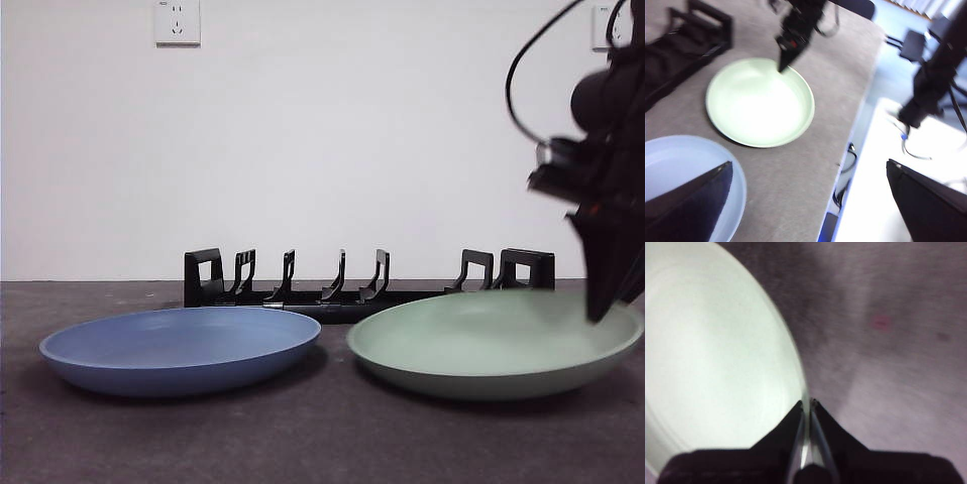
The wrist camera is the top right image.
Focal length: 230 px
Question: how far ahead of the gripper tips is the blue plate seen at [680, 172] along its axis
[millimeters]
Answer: Approx. 188 millimeters.

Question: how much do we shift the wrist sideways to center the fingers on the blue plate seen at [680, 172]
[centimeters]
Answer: Looks like 19.8 centimeters left.

